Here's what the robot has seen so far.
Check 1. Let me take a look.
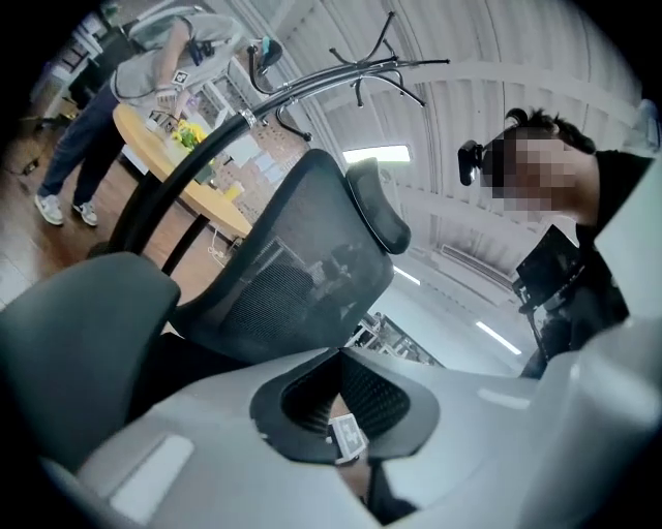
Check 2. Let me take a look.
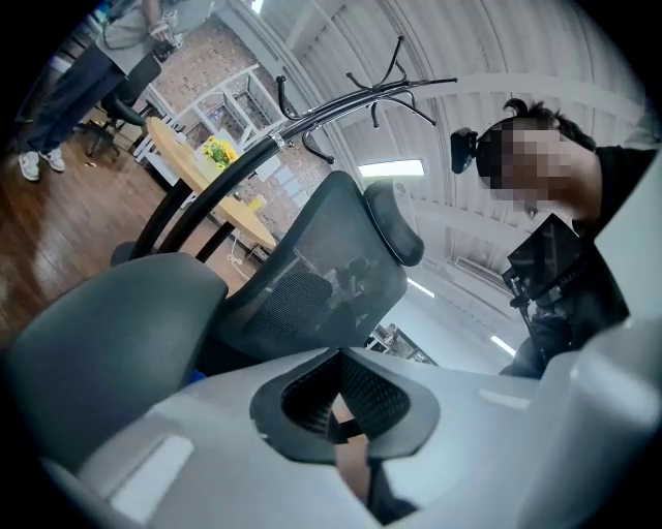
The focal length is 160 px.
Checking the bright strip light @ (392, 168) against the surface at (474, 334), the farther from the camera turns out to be the surface at (474, 334).
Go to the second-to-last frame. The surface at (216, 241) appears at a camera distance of 192.6 centimeters.
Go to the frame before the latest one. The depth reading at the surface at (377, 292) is 53.4 centimeters.
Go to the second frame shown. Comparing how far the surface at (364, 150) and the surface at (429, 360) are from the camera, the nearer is the surface at (364, 150).
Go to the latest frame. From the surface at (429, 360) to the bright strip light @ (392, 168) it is 400.6 centimeters.
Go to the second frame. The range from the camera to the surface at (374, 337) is 275.7 centimeters.
